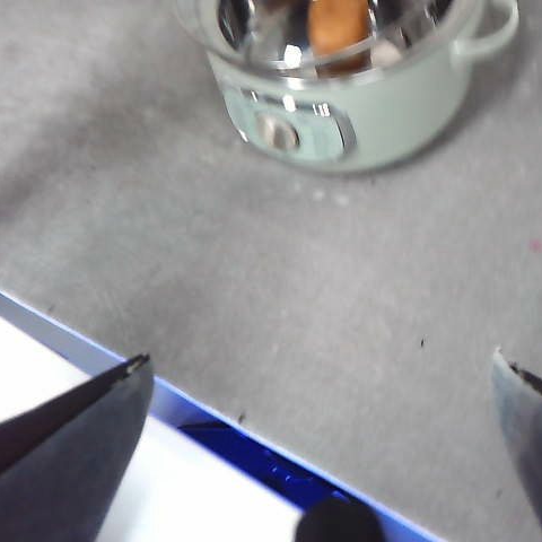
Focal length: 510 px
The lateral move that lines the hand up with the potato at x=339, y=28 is 0.8 centimeters to the right.
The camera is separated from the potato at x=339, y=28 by 44.4 centimeters.
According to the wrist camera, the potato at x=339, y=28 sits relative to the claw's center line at 10.7 centimeters up.
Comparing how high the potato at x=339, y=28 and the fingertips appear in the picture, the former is higher.
